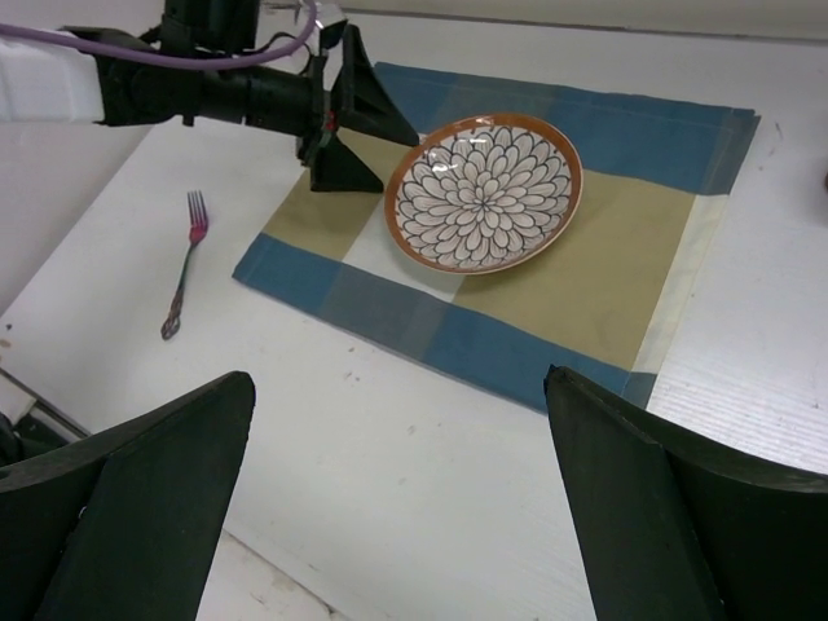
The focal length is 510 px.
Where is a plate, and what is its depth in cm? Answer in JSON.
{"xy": [487, 193], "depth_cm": 55.1}
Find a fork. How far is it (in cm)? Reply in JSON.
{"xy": [199, 223], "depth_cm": 66.9}
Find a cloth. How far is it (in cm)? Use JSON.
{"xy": [593, 307], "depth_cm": 46.7}
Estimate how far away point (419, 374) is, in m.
0.490
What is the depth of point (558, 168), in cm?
52.2
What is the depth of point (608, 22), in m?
0.629
